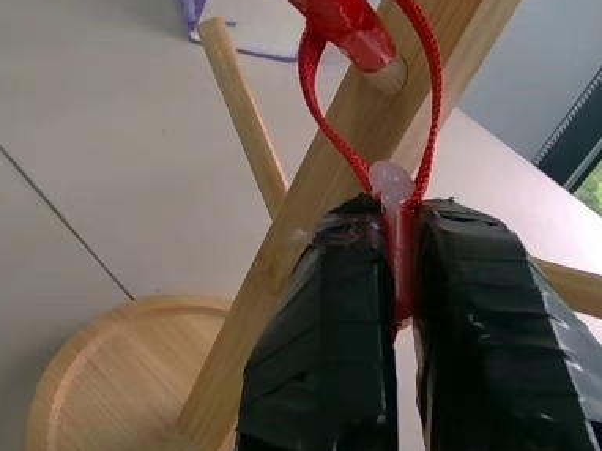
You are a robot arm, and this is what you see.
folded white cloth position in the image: no folded white cloth in this image
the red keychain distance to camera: 10.8 centimetres
